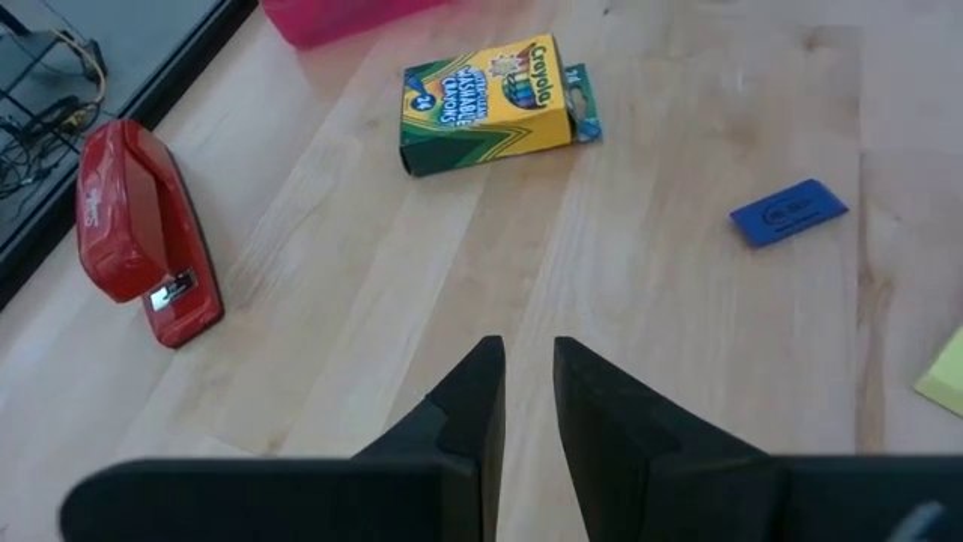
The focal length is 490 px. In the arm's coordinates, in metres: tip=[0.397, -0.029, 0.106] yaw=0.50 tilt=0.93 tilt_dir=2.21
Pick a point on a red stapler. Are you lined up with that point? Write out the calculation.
Red stapler: pixel (145, 261)
Spot straight below the gripper: (560, 461)
Error right in the picture ≈ -0.199 m
Error up in the picture ≈ 0.096 m
Picture right, in the arm's axes = (cos(yaw), sin(yaw)) = (cos(0.50), sin(0.50)) = (0.878, 0.479)
Picture up, in the arm's axes = (-sin(yaw), cos(yaw)) = (-0.479, 0.878)
Move = error right * picture right + error up * picture up = -0.199 * (0.878, 0.479) + 0.096 * (-0.479, 0.878) = (-0.221, -0.011) m
Goal = tip + move = (0.397, -0.029) + (-0.221, -0.011) = (0.176, -0.040) m
Distance to move = sqrt((-0.221)^2 + (-0.011)^2) = 0.221 m
Lined up (within 0.02 m)? 0.221 >= 0.02, so no
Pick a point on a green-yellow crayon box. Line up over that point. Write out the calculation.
Green-yellow crayon box: pixel (497, 104)
Spot straight below the gripper: (560, 461)
Error right in the picture ≈ -0.019 m
Error up in the picture ≈ 0.189 m
Picture right, in the arm's axes = (cos(yaw), sin(yaw)) = (cos(0.50), sin(0.50)) = (0.878, 0.479)
Picture up, in the arm's axes = (-sin(yaw), cos(yaw)) = (-0.479, 0.878)
Move = error right * picture right + error up * picture up = -0.019 * (0.878, 0.479) + 0.189 * (-0.479, 0.878) = (-0.107, 0.157) m
Goal = tip + move = (0.397, -0.029) + (-0.107, 0.157) = (0.290, 0.128) m
Distance to move = sqrt((-0.107)^2 + 0.157^2) = 0.190 m
Lined up to begin with (within 0.02 m)? 0.190 >= 0.02, so no
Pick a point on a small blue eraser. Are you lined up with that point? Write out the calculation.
Small blue eraser: pixel (804, 205)
Spot straight below the gripper: (560, 461)
Error right in the picture ≈ 0.123 m
Error up in the picture ≈ 0.107 m
Picture right, in the arm's axes = (cos(yaw), sin(yaw)) = (cos(0.50), sin(0.50)) = (0.878, 0.479)
Picture up, in the arm's axes = (-sin(yaw), cos(yaw)) = (-0.479, 0.878)
Move = error right * picture right + error up * picture up = 0.123 * (0.878, 0.479) + 0.107 * (-0.479, 0.878) = (0.057, 0.153) m
Goal = tip + move = (0.397, -0.029) + (0.057, 0.153) = (0.454, 0.124) m
Distance to move = sqrt(0.057^2 + 0.153^2) = 0.163 m
Lined up (within 0.02 m)? 0.163 >= 0.02, so no
